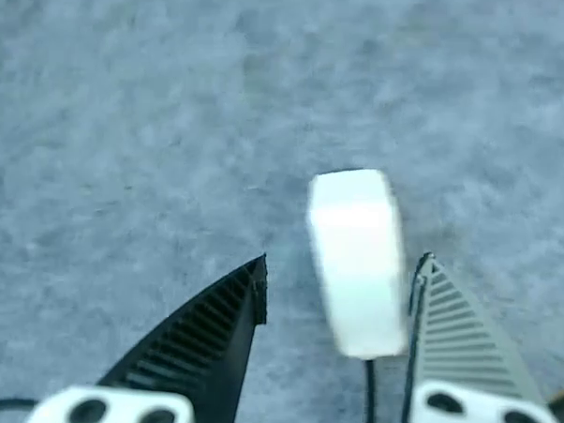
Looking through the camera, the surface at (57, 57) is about 12 centimetres away.
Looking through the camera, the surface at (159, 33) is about 12 centimetres away.
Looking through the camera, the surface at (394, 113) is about 12 centimetres away.
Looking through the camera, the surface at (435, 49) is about 11 centimetres away.
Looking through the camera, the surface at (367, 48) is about 12 centimetres away.
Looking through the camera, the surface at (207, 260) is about 14 centimetres away.
